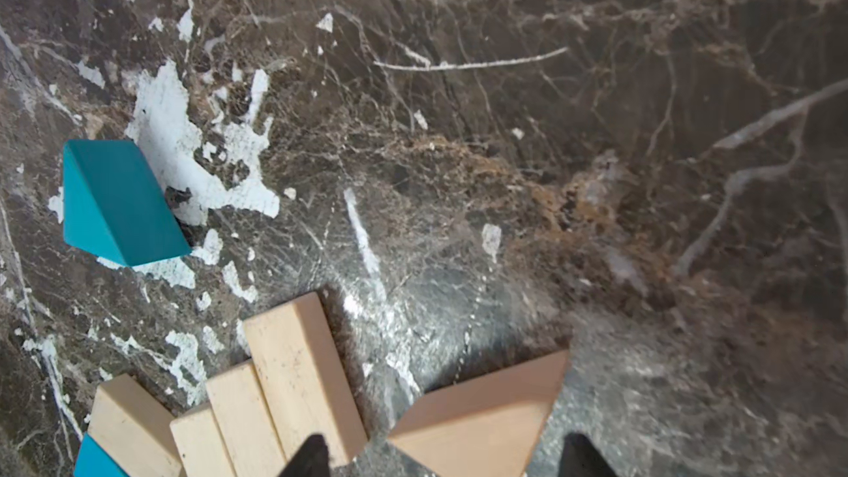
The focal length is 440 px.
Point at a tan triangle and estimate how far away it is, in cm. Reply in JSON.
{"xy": [470, 430], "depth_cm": 12.5}
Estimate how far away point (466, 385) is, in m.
0.15
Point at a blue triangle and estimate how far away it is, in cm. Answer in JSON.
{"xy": [118, 216], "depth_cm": 18.0}
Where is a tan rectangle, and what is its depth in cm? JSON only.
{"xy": [310, 398], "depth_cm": 16.4}
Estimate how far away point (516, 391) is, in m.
0.13
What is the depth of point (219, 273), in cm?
19.5
